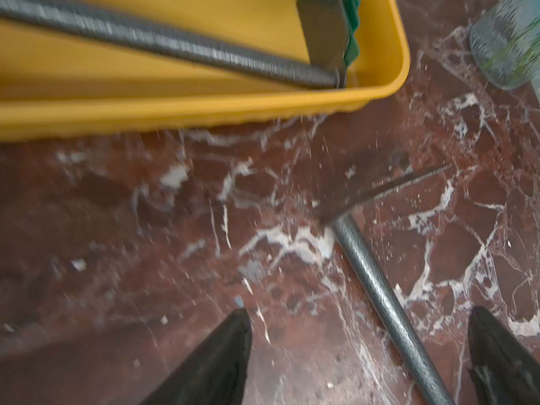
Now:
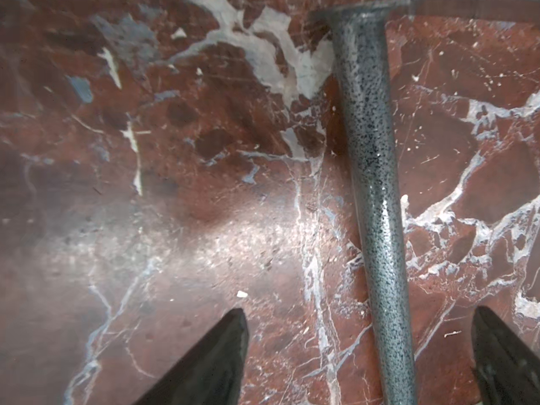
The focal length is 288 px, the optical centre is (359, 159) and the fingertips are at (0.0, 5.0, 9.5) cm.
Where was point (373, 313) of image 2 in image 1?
[410, 371]
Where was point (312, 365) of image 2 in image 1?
out of view
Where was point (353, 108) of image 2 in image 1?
[351, 254]
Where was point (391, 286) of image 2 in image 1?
[410, 342]
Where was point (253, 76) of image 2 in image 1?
[301, 260]
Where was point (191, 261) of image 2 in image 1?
[300, 371]
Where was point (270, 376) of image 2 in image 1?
out of view
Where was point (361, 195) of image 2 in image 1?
[371, 296]
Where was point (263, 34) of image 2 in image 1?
[300, 239]
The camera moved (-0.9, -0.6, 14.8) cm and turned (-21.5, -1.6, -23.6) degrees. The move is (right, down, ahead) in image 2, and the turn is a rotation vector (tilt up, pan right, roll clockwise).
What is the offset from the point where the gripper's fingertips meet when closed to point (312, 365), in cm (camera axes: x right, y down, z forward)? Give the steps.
Same point in image 1: out of view, so can't triangulate
Estimated depth ≈ 17.2 cm
Right of the camera ≈ -2.8 cm
Down from the camera ≈ 11.5 cm
Offset = (right, down, depth) − fingertips = (-2.8, 11.5, 17.2) − (0.0, 5.0, 9.5) = (-2.8, 6.5, 7.7) cm
Would closing now pinch that exact spot? no
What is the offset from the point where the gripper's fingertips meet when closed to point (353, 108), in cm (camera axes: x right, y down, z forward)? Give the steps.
Same point in image 1: (351, 254)
Lens distortion: small, but non-square pixels can throw off triangulation
Estimated depth ≈ 12.2 cm
Right of the camera ≈ -0.3 cm
Down from the camera ≈ -2.0 cm
Offset = (right, down, depth) − fingertips = (-0.3, -2.0, 12.2) − (0.0, 5.0, 9.5) = (-0.3, -7.0, 2.7) cm
Would closing now pinch that exact spot? no
